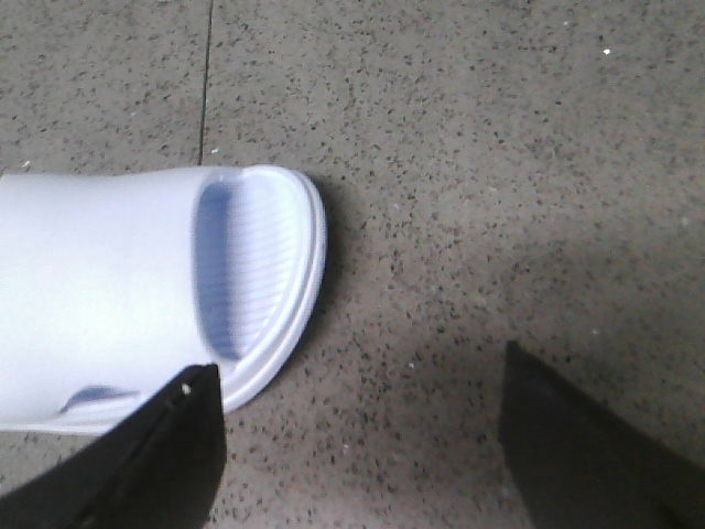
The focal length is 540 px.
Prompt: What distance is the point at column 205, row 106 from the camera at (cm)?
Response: The point at column 205, row 106 sits about 28.4 cm away.

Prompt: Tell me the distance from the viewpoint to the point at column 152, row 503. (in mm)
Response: 82 mm.

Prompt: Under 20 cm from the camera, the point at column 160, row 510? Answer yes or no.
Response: Yes.

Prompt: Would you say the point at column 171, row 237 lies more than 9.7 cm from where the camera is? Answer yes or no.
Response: Yes.

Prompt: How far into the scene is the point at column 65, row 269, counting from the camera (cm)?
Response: Roughly 20.1 cm.

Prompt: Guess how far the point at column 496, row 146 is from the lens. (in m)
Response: Close to 0.247 m.

